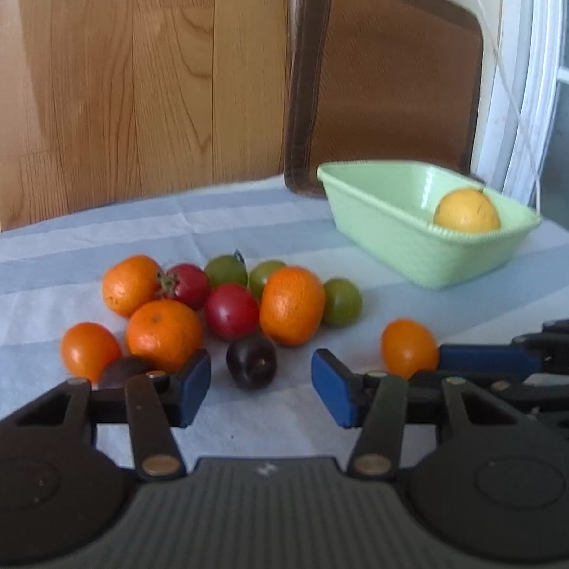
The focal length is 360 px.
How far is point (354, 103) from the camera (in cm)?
42.5
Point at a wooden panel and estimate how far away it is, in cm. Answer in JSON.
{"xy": [64, 87], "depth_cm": 29.9}
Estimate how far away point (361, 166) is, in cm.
34.4
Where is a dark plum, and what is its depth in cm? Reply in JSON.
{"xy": [251, 361], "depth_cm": 15.9}
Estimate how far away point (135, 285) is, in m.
0.188
